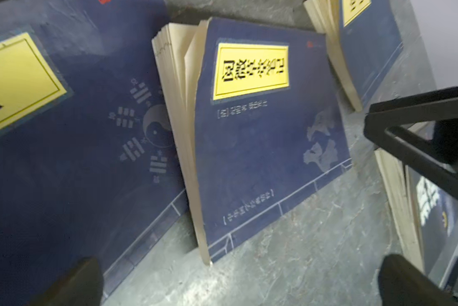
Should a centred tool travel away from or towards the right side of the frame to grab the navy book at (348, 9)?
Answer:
towards
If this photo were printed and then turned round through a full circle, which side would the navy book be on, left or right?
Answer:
right
